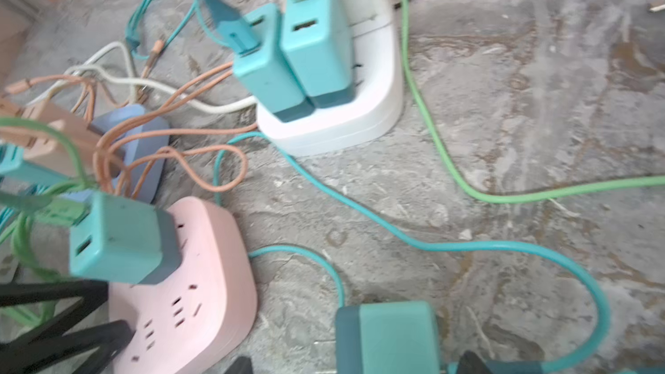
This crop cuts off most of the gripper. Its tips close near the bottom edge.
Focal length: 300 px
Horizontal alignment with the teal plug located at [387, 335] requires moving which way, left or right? Right.
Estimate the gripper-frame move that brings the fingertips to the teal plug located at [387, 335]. Right 1.9cm, down 2.2cm and forward 3.1cm.
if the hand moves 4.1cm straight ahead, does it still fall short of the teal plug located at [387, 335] No.
